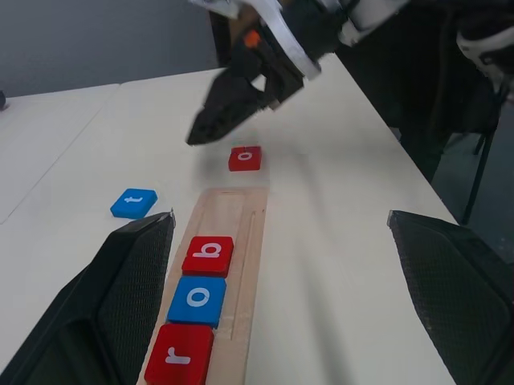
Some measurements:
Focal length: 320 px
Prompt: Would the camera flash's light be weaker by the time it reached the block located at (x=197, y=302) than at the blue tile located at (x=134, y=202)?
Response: no

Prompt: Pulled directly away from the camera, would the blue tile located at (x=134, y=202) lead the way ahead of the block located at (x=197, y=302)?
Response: yes

